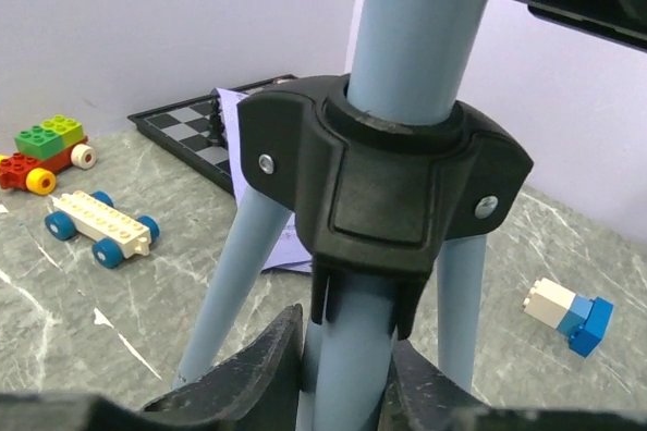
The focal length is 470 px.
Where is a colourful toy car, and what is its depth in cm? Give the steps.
Pixel: (53, 147)
Edge pixels: (24, 131), (56, 183)
Apparent size = √((56 − 24)² + (183 − 131)²) = 61 px
Physical size ≈ 6.4 cm
Distance from the camera = focal length × physical size / apparent size = 470 × 6.4 / 61 = 49.3 cm
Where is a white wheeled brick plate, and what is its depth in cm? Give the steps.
Pixel: (101, 222)
Edge pixels: (93, 240), (111, 207)
Apparent size = √((111 − 93)² + (240 − 207)²) = 38 px
Physical size ≈ 3.6 cm
Distance from the camera = focal length × physical size / apparent size = 470 × 3.6 / 38 = 44.5 cm
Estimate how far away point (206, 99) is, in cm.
70.4
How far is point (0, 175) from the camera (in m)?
0.486
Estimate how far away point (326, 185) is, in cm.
8.9
